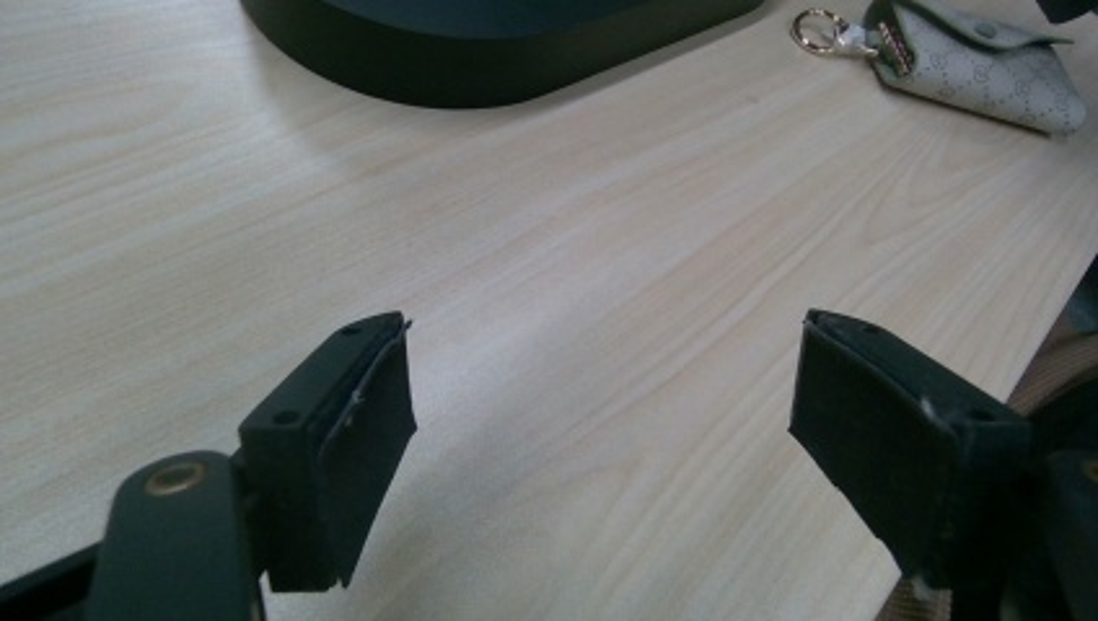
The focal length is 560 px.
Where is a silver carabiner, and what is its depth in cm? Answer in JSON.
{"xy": [848, 45], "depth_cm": 28.4}
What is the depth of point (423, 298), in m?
0.163
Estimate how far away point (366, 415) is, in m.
0.081
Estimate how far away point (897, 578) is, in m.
0.152
